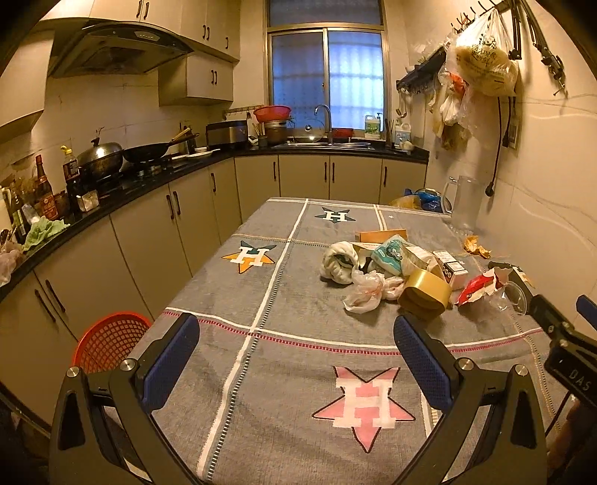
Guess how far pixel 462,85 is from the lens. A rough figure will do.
58 cm
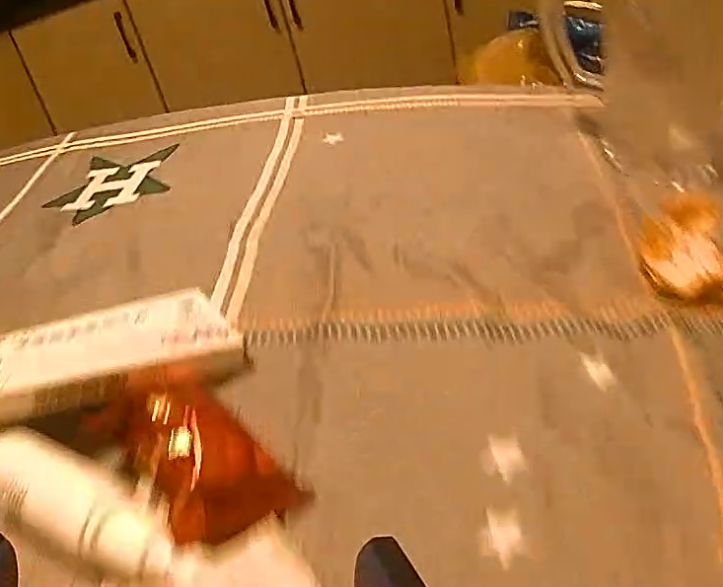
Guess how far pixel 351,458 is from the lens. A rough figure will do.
21 cm
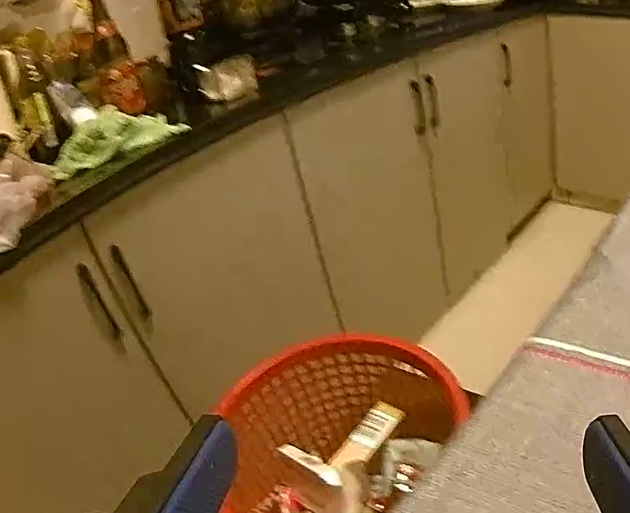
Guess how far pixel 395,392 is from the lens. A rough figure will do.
44 cm
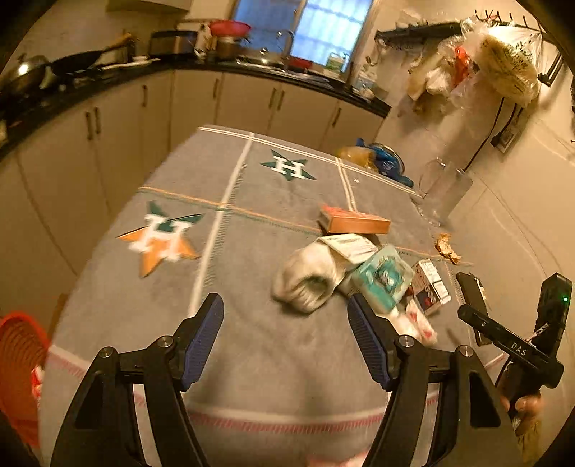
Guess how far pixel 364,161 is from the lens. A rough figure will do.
85 cm
